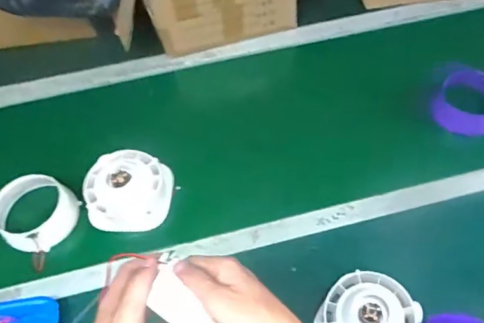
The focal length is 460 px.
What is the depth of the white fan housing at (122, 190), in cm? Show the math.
Endpoints: (82, 190), (173, 190)
Real size ≈ 15.7 cm
Size in pixels = 173 − 82 = 91 px
Distance = focal length × real size ÷ size in pixels = 460 × 15.7 ÷ 91 = 79.4 cm
